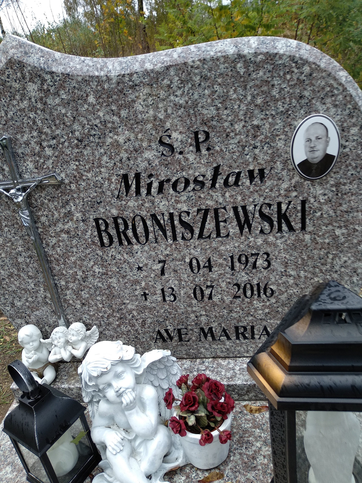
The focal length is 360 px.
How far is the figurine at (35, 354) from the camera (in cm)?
88.2
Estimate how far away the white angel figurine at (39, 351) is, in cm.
88.2
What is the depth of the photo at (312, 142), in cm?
68.7
